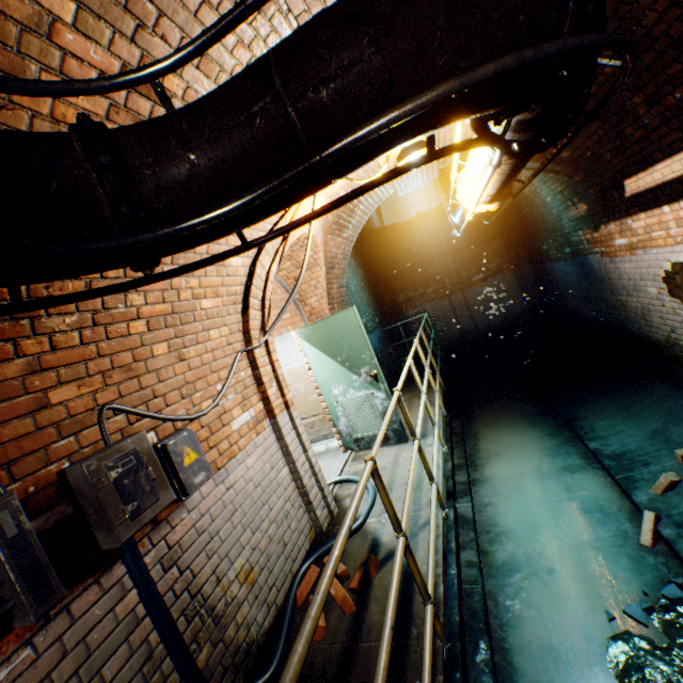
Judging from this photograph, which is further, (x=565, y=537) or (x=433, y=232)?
(x=433, y=232)

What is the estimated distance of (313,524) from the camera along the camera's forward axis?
3688 mm

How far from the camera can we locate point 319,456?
576cm

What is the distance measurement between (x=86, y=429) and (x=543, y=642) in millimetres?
3730

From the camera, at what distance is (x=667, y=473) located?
3463mm

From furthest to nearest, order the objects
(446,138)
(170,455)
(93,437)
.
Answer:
(446,138)
(170,455)
(93,437)

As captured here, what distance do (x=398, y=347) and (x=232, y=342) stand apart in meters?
8.52

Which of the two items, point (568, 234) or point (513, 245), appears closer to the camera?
point (568, 234)

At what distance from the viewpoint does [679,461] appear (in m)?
3.62

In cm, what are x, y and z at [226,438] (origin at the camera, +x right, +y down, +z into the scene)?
(-99, 83, 294)

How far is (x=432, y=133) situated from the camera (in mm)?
1312

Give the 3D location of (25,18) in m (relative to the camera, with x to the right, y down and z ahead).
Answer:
(-1.18, -1.21, 1.28)

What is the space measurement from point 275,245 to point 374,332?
18.7ft

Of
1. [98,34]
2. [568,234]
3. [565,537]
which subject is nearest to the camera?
[98,34]

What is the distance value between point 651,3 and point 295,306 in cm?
454

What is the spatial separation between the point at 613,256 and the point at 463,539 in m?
4.73

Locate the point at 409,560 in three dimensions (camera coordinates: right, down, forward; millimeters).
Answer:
(403, 1304, 2031)

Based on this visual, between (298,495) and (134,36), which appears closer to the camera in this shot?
(134,36)

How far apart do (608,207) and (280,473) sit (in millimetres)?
5541

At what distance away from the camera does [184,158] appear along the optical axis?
1.17 metres

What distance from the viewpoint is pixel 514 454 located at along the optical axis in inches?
212

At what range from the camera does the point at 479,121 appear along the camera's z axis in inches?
57.1

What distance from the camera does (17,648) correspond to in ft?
4.76
